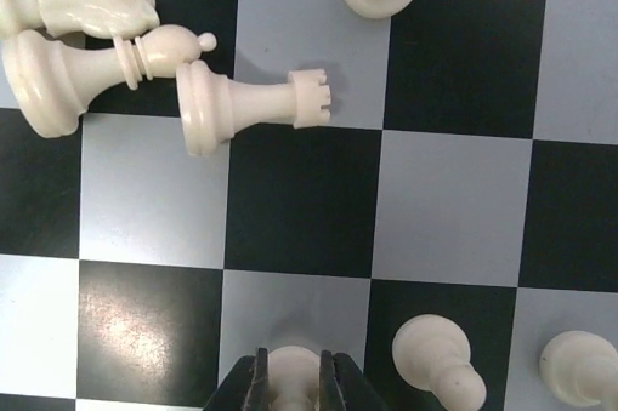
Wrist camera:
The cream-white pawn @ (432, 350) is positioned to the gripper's right.
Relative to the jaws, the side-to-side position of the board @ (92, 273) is 4 centimeters to the left.
